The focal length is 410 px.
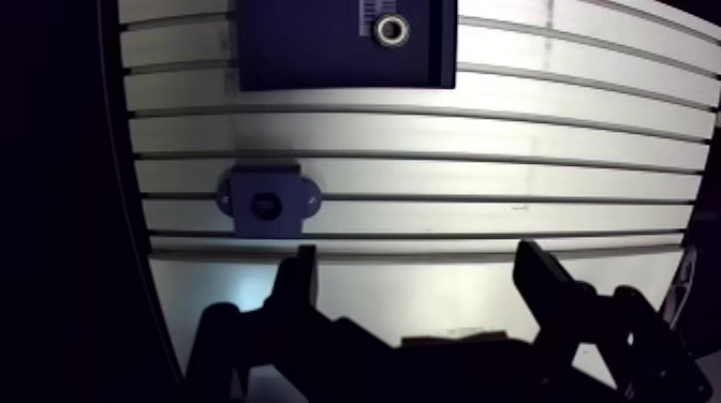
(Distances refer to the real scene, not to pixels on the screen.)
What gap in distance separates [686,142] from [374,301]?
50.4 cm

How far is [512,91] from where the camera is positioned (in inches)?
16.19

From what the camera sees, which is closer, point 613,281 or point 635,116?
point 635,116

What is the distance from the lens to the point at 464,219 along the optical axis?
47.5cm

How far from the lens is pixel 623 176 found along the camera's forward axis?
0.454 metres

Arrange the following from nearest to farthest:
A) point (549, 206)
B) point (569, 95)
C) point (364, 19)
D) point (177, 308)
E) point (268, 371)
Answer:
1. point (364, 19)
2. point (569, 95)
3. point (549, 206)
4. point (177, 308)
5. point (268, 371)

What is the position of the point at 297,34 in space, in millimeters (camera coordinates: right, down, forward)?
(-46, -169, 380)

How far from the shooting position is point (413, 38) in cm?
38.2

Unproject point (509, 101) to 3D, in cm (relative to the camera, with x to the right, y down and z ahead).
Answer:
(18.0, -11.4, 41.6)

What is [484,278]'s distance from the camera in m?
0.499

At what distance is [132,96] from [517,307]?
0.555 meters

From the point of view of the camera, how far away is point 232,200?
0.434 m

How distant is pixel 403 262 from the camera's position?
0.489m

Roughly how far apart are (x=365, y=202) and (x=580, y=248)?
310 mm

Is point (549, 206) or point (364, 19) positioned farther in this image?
point (549, 206)

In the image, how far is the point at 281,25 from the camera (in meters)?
0.376

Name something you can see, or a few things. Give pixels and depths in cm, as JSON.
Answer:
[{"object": "slotted table", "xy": [516, 140], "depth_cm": 43.5}]

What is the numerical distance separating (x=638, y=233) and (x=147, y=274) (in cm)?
69.3
